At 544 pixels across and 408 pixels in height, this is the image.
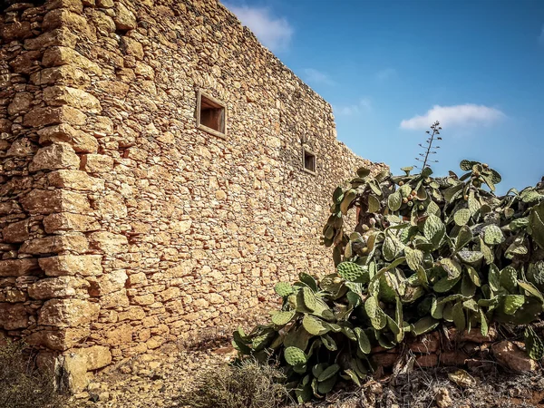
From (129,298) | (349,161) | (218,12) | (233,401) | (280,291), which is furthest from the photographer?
(349,161)

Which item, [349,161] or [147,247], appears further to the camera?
[349,161]

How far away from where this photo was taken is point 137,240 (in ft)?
13.8

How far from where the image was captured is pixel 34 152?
3705 millimetres

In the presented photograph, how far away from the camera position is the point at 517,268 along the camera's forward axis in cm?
296

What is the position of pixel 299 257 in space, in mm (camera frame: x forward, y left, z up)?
(7691, -535, -1045)

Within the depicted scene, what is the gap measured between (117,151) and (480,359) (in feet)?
12.1

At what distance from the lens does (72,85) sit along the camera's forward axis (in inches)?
147

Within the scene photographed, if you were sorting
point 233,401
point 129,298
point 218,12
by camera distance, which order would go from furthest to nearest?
point 218,12, point 129,298, point 233,401

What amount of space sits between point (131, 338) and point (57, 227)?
139 centimetres

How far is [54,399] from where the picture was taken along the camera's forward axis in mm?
3109

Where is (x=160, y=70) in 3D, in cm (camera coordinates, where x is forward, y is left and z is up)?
(464, 131, 156)

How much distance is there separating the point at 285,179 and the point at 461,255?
4596 millimetres

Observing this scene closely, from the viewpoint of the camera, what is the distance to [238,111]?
19.9 feet

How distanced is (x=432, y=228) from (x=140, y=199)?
2.94m

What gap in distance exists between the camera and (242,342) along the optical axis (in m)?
3.53

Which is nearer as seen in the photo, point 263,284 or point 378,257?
point 378,257

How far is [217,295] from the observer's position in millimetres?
5344

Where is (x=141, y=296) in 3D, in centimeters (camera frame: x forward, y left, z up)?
(423, 139, -98)

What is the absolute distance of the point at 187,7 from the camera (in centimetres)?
512

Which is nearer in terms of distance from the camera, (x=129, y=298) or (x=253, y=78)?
(x=129, y=298)

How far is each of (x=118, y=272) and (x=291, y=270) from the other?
3924mm

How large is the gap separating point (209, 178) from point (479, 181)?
321 centimetres
